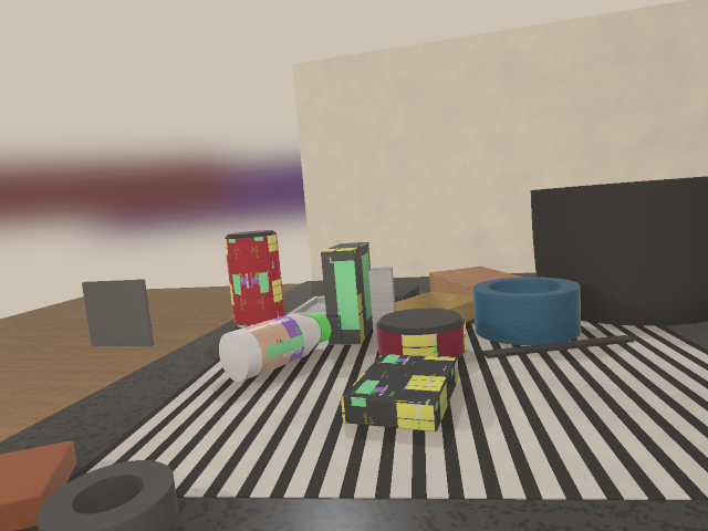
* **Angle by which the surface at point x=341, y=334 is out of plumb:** 0°
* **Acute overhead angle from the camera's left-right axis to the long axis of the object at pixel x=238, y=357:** 48°
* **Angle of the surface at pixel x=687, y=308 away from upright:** 6°
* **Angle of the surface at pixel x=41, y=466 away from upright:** 90°
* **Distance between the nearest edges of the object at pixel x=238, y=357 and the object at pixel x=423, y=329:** 51 mm
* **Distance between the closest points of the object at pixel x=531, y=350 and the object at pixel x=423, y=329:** 14 mm
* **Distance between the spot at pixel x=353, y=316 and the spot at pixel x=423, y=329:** 103 mm
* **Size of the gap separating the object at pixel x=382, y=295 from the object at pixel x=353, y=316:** 10 mm
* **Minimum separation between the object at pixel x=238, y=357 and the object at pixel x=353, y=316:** 11 mm
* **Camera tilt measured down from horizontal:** 8°
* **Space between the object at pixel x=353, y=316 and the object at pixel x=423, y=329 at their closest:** 29 mm
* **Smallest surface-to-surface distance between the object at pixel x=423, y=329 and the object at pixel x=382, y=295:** 6 mm
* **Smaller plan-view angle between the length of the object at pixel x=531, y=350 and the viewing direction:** 85°
